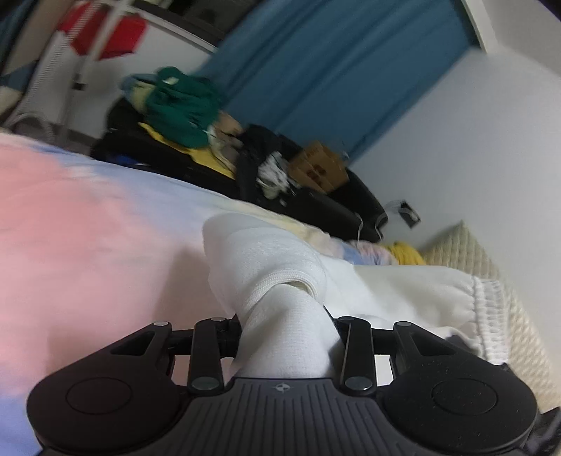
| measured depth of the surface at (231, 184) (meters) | 1.12 |
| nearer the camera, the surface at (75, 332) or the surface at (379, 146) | surface at (75, 332) |
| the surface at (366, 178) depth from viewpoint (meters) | 1.90 |
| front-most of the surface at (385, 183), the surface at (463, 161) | surface at (463, 161) |
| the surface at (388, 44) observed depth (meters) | 1.26 |
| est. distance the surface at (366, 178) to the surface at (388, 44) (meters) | 1.05 |
